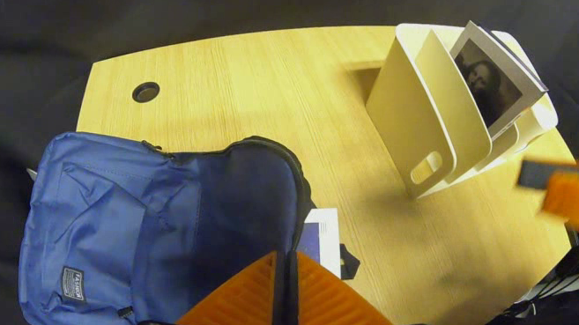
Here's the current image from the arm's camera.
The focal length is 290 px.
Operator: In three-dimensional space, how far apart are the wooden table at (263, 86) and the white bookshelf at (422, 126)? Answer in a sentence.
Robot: A straight line from the wooden table at (263, 86) to the white bookshelf at (422, 126) would be 30cm long.
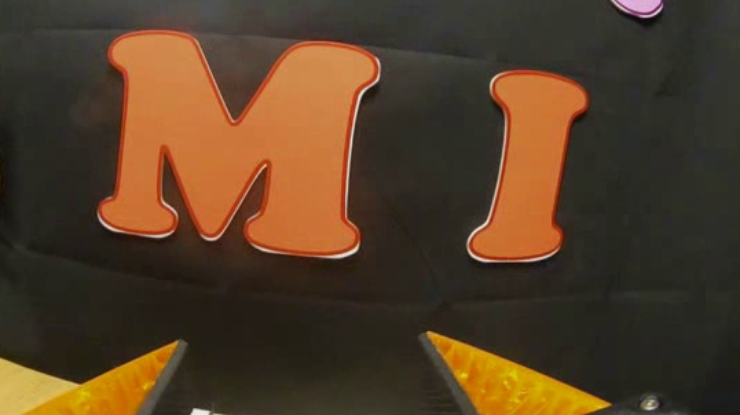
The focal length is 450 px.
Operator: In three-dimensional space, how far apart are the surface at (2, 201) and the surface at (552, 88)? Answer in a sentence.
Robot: A straight line from the surface at (2, 201) to the surface at (552, 88) would be 87cm long.
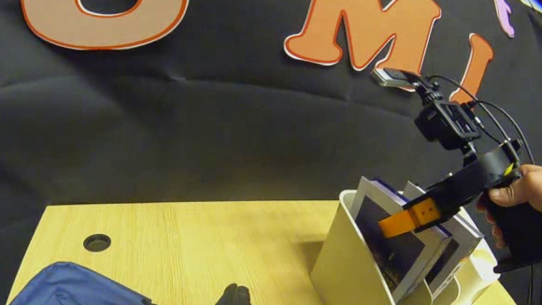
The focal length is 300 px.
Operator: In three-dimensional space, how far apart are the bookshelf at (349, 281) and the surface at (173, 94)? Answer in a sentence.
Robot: A straight line from the bookshelf at (349, 281) to the surface at (173, 94) would be 46cm long.
